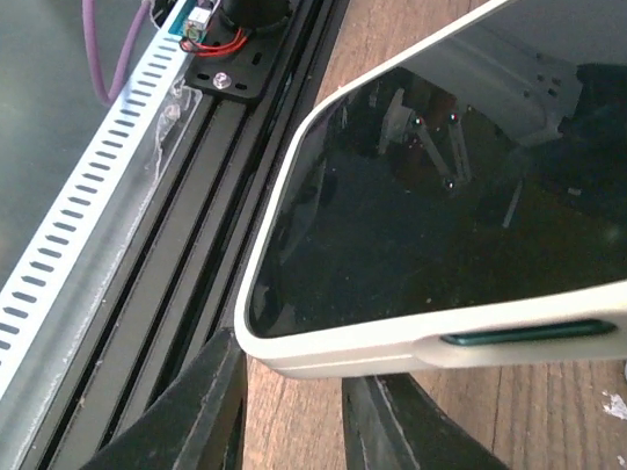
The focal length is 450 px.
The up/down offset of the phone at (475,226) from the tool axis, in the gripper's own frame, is 38 mm up.
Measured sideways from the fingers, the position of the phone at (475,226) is 27 mm to the right.
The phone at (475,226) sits 68 mm from the camera.
